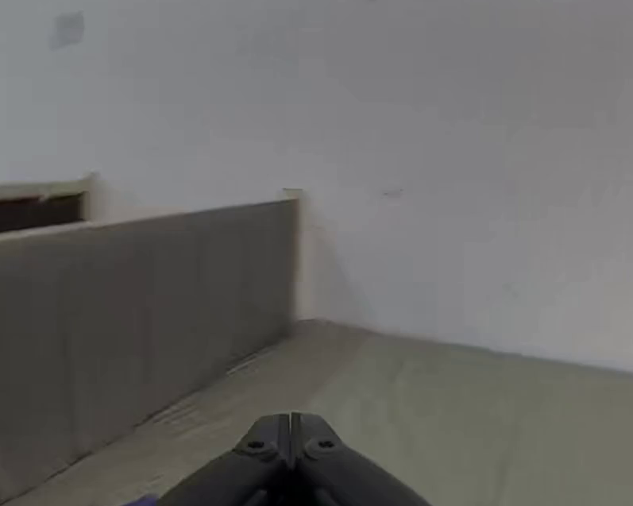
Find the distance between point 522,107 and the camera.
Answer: Approx. 105.7 centimetres
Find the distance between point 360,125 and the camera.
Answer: Approx. 122.9 centimetres
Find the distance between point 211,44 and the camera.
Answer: Approx. 136.1 centimetres
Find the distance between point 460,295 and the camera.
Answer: Approx. 119.9 centimetres
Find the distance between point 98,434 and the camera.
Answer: Approx. 62.8 centimetres
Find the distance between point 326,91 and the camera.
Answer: Approx. 124.8 centimetres
